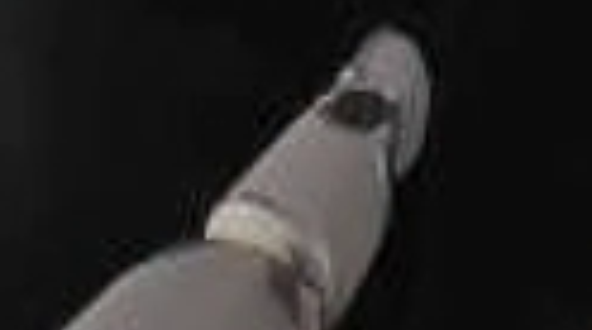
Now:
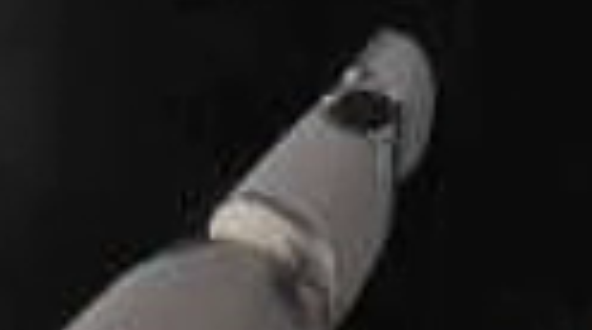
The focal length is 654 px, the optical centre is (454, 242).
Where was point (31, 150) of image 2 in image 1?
[18, 156]
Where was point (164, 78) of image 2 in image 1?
[154, 92]
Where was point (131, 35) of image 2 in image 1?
[121, 48]
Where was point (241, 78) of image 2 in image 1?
[230, 95]
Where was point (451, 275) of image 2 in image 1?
[431, 291]
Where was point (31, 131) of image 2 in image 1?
[18, 137]
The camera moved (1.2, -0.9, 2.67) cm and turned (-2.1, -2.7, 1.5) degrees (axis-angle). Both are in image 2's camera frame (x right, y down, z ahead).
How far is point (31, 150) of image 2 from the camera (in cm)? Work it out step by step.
In image 1: (18, 156)
Lens distortion: too large to triangulate
Estimated depth ≈ 81.5 cm
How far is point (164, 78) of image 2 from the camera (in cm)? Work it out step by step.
In image 1: (154, 92)
Lens distortion: too large to triangulate
Estimated depth ≈ 77.3 cm
